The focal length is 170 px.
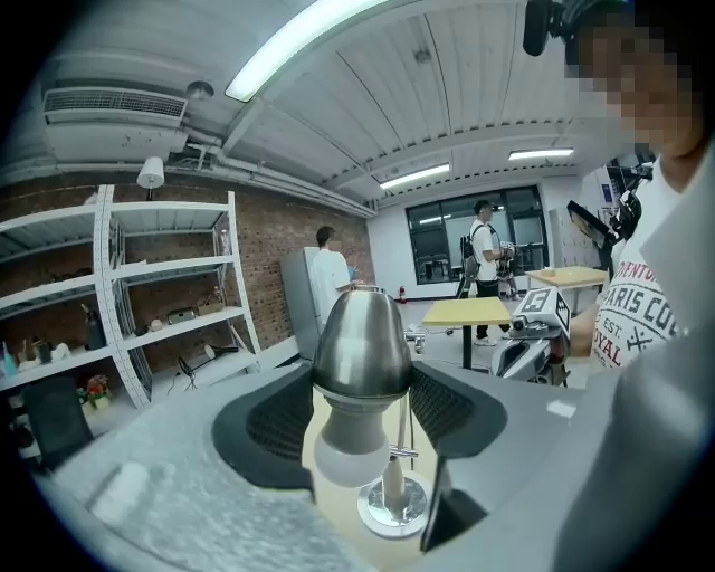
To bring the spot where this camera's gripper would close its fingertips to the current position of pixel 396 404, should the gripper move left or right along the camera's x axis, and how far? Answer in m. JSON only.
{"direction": "right", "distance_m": 0.113}

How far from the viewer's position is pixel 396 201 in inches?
159.48

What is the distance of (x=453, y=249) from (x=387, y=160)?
2.867m

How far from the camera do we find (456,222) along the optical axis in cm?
383.9

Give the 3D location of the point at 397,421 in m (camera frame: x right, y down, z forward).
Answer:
(0.112, 0.403, 0.404)

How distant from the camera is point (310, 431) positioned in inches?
15.93

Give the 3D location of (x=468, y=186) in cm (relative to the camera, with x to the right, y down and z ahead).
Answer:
(260.6, -234.3, 323.9)

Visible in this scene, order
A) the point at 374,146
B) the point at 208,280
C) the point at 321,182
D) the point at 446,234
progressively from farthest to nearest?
the point at 446,234
the point at 321,182
the point at 374,146
the point at 208,280

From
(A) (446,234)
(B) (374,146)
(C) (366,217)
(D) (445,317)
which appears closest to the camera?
(D) (445,317)

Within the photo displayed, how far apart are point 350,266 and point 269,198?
7.092 ft

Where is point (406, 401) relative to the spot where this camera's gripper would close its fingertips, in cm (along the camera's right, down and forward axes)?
(14.6, 33.3, 36.5)

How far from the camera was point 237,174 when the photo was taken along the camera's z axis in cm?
142.2

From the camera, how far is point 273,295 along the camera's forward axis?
206.5 cm

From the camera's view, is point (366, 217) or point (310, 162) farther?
point (366, 217)

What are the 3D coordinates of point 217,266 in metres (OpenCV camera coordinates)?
(-1.365, -0.172, 1.333)

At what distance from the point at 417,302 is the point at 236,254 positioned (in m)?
4.193

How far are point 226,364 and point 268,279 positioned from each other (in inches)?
47.54

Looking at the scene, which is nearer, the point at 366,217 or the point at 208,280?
the point at 208,280

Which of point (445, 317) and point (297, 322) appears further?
point (297, 322)

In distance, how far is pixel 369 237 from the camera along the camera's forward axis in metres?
4.776

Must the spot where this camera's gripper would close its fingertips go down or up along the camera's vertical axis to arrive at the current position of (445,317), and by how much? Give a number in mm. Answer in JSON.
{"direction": "down", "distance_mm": 197}

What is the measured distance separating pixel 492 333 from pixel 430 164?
3.067 m

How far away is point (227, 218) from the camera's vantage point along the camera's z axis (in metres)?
1.553

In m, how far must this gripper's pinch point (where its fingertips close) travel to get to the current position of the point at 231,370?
1.450

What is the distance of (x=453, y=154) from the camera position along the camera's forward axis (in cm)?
222.3

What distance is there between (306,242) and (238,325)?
1.632 metres

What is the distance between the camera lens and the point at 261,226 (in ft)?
6.481
